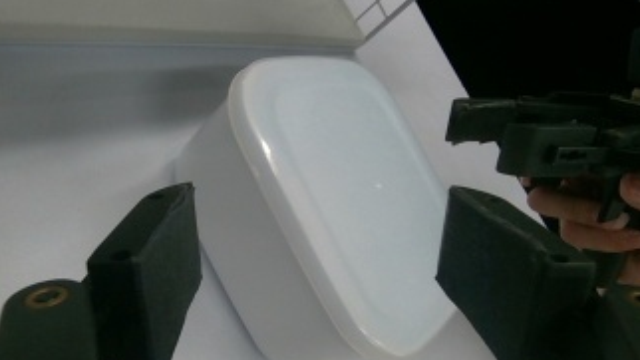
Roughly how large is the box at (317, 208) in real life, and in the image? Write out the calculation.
Physical size: about 11.7 cm
Opposite edges: (240, 70), (401, 359)
Apparent size = sqrt((401 - 240)^2 + (359 - 70)^2) = 331 px
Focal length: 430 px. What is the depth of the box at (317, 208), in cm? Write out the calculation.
Depth = focal length * physical size / apparent size = 430 * 11.7 / 331 = 15.2 cm
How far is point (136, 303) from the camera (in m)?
0.076
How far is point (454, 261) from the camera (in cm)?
10.4
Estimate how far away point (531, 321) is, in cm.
7.7
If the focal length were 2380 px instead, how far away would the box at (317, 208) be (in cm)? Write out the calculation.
Depth = focal length * physical size / apparent size = 2380 * 11.7 / 331 = 84.1 cm
